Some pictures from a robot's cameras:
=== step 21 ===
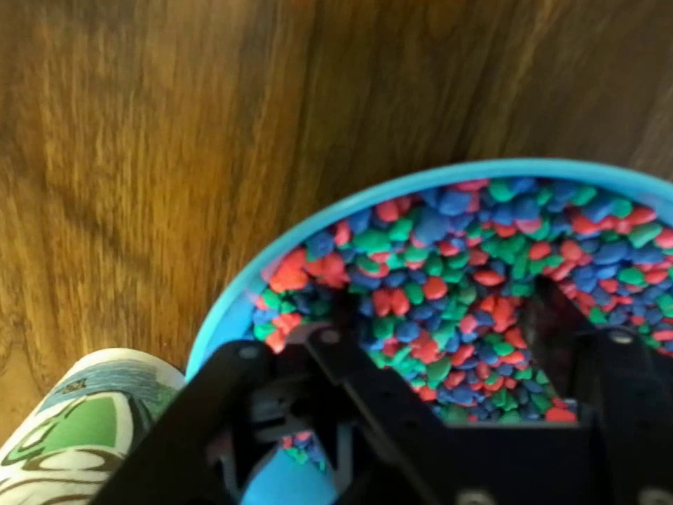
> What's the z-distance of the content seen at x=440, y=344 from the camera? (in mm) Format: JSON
{"result_mm": 169}
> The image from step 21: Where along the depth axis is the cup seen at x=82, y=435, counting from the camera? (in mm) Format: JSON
{"result_mm": 184}
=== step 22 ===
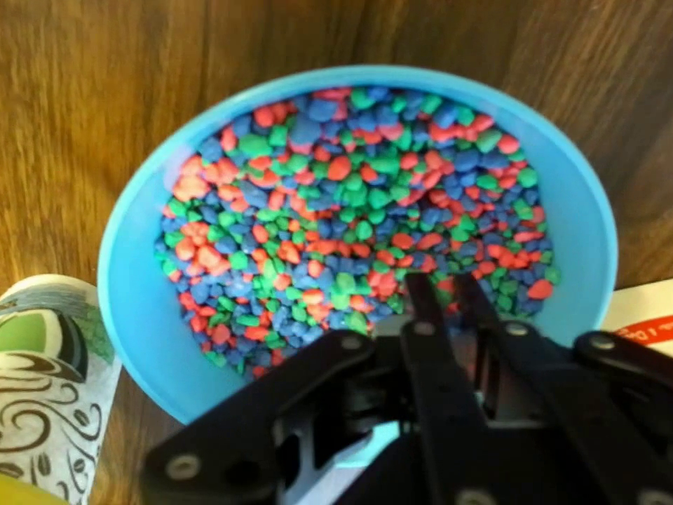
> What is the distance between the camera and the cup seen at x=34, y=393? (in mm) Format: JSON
{"result_mm": 187}
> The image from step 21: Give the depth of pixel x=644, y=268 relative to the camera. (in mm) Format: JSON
{"result_mm": 147}
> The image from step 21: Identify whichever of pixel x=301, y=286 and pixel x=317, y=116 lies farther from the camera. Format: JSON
{"result": "pixel x=317, y=116"}
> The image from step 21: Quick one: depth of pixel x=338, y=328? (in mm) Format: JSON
{"result_mm": 127}
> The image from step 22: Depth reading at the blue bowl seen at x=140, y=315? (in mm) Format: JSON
{"result_mm": 189}
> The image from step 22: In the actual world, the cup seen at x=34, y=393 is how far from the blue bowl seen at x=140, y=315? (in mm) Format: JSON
{"result_mm": 47}
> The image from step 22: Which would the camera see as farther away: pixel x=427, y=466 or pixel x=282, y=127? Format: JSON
{"result": "pixel x=282, y=127"}
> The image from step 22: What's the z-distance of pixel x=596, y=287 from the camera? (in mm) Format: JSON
{"result_mm": 182}
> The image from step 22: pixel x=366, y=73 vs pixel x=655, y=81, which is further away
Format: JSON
{"result": "pixel x=655, y=81"}
